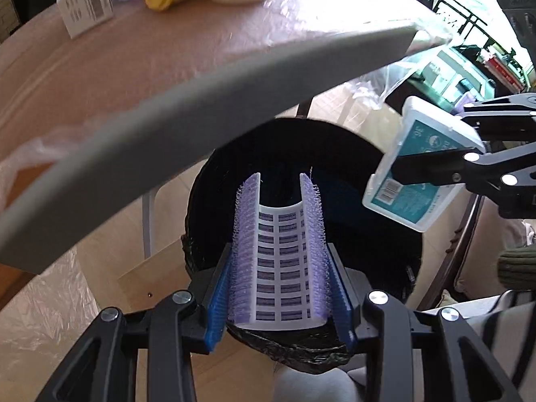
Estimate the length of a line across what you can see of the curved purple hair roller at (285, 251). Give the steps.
Real span ≈ 3.8 cm
Endpoints: (232, 251), (327, 252)
Span in the image = √((327 - 232)² + (252 - 251)²) = 95 px
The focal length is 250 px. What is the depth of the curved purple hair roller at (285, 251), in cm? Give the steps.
Distance from the camera = focal length · real span / span in the image = 250 · 3.8 / 95 = 10.0 cm
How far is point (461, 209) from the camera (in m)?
0.994
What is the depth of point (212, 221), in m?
0.210
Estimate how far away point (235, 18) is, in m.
0.134
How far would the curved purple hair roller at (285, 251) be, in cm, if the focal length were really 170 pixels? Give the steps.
Distance from the camera = focal length · real span / span in the image = 170 · 3.8 / 95 = 6.8 cm
